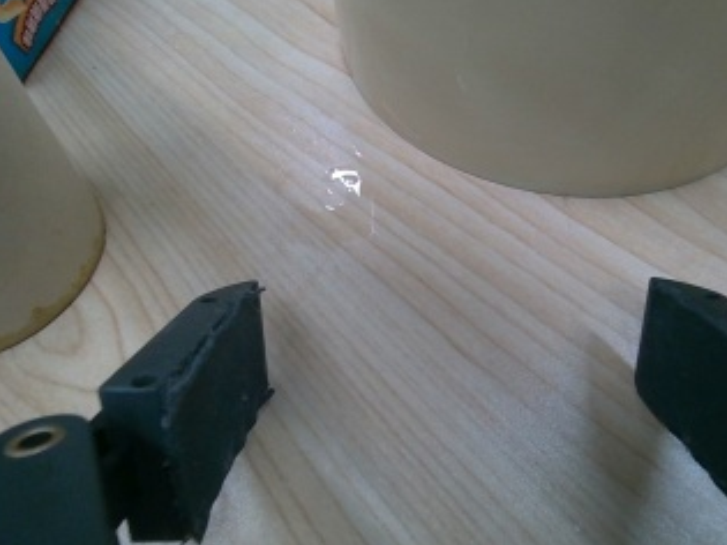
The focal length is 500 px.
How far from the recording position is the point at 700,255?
111 millimetres

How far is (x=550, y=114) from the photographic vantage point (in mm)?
101

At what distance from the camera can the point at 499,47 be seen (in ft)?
0.30

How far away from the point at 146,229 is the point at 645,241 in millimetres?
120

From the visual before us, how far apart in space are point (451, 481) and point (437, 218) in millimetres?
60

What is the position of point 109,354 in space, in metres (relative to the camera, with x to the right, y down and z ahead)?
(-0.053, 0.017, 0.111)

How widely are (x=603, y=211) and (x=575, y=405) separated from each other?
5.0 centimetres

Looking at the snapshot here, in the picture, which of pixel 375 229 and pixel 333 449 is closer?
pixel 333 449

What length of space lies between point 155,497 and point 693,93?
112 millimetres

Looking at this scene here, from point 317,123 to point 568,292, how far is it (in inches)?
3.16

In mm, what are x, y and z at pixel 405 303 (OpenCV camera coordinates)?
(10, 7, 111)

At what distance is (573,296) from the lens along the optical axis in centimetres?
10.9

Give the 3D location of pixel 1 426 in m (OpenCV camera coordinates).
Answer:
(-0.071, 0.030, 0.105)

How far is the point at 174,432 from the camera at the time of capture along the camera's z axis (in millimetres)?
61

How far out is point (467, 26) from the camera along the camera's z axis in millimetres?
93

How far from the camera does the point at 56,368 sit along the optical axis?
11.0 centimetres

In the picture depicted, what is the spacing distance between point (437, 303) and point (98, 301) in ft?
0.25

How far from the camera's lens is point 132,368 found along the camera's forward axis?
2.60 inches

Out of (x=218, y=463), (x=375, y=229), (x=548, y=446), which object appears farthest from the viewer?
(x=375, y=229)

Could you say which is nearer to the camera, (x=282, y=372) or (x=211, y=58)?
(x=282, y=372)

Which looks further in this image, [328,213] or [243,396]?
[328,213]

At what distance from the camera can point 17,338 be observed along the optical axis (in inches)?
4.43

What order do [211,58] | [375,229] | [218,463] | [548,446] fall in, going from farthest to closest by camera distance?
[211,58] → [375,229] → [548,446] → [218,463]
